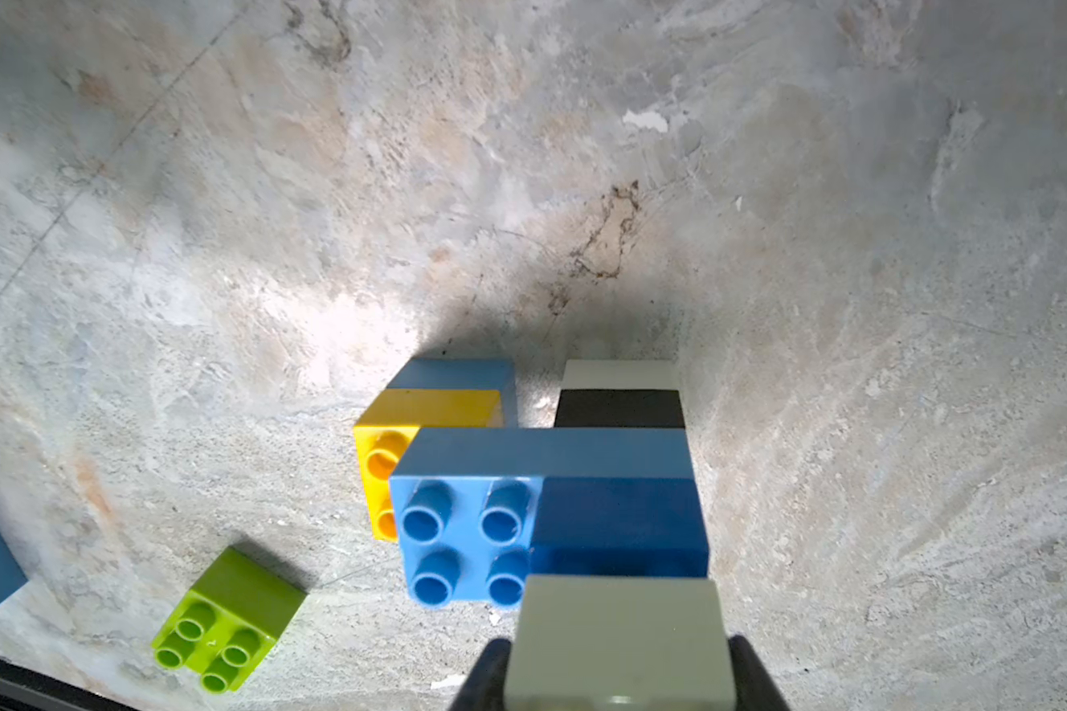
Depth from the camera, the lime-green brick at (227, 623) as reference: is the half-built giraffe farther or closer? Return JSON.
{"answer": "closer"}
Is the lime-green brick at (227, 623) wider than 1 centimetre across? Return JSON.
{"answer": true}
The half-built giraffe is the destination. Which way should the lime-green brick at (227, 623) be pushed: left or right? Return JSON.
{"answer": "right"}
